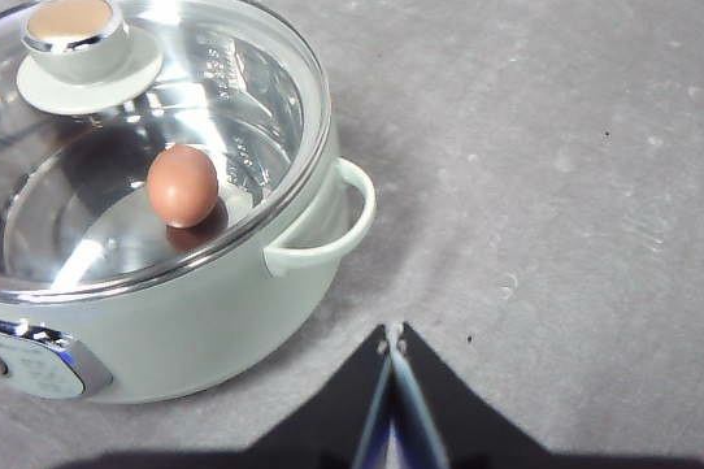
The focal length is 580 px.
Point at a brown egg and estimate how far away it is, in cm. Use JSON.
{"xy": [182, 183], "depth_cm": 35.9}
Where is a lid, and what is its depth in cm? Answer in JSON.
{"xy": [226, 83], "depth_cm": 40.5}
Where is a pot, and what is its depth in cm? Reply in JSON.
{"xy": [163, 317], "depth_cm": 27.5}
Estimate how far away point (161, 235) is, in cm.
40.8
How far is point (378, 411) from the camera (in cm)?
10.0
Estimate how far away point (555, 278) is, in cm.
42.0
